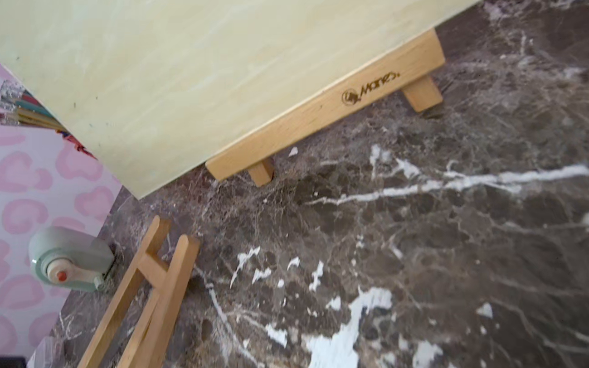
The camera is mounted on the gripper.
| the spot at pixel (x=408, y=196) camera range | 8.2 in |
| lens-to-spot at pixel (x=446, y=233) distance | 7.2 in |
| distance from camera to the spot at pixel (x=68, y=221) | 21.1 in |
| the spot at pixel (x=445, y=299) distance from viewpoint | 6.7 in |
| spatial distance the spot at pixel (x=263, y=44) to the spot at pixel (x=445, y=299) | 7.3 in |
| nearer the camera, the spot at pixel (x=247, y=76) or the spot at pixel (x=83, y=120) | The spot at pixel (x=247, y=76) |
